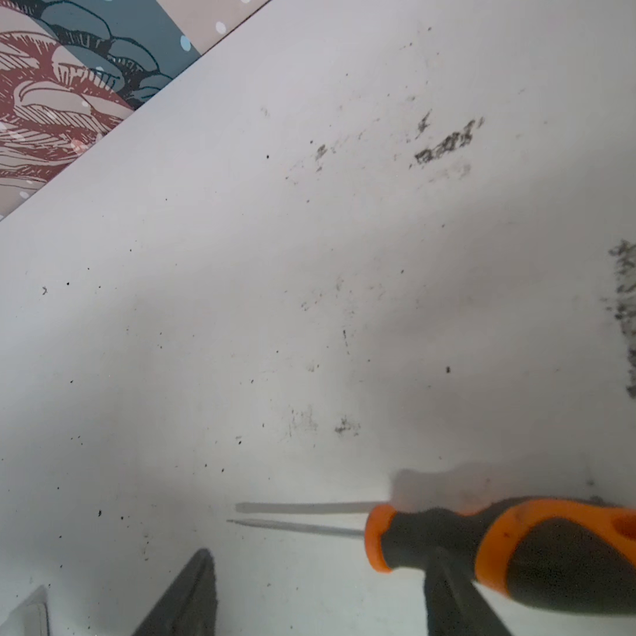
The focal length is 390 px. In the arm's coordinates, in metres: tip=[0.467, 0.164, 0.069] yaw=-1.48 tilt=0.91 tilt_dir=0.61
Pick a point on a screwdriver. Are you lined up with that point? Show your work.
Screwdriver: pixel (526, 558)
Going straight down, the gripper lands at: (391, 540)
Gap right in the image ~ 0.041 m
Gap up in the image ~ 0.000 m
Image right, in the arm's axes = (cos(yaw), sin(yaw)) = (cos(-1.48), sin(-1.48)) = (0.091, -0.996)
Image up, in the arm's axes = (-sin(yaw), cos(yaw)) = (0.996, 0.091)
Move = gap right * image right + gap up * image up = 0.041 * (0.091, -0.996) + 0.000 * (0.996, 0.091) = (0.004, -0.041) m
New position = tip + move = (0.467, 0.164) + (0.004, -0.041) = (0.471, 0.123) m
Distance to move = sqrt(0.004**2 + (-0.041)**2) = 0.041 m
Lined up (within 0.02 m)? 0.041 >= 0.02, so no
